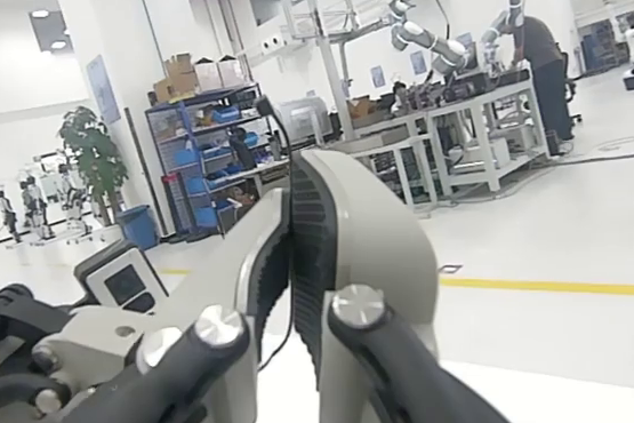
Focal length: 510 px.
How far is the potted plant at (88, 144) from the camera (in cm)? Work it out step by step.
Physical span ≈ 103.0 cm
Edge pixels: (70, 110), (120, 203)
Span in pixels = √((120 − 70)² + (203 − 110)²) = 106 px
Distance = focal length × physical span / span in pixels = 510 × 103.0 / 106 = 495.6 cm
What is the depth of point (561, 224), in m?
3.03
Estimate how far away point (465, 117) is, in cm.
427.1
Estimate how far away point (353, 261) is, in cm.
11.1
